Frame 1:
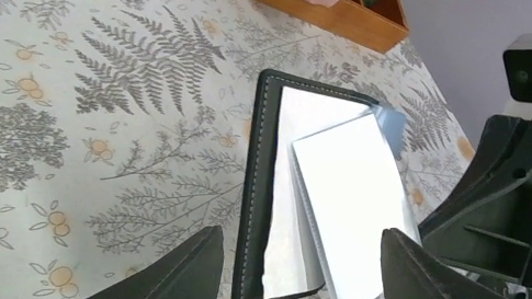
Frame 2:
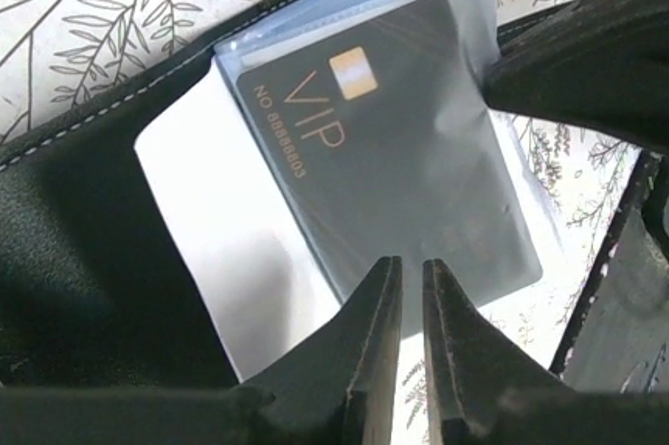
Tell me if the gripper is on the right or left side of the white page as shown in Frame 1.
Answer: Left
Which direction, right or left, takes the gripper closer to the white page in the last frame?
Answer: Left
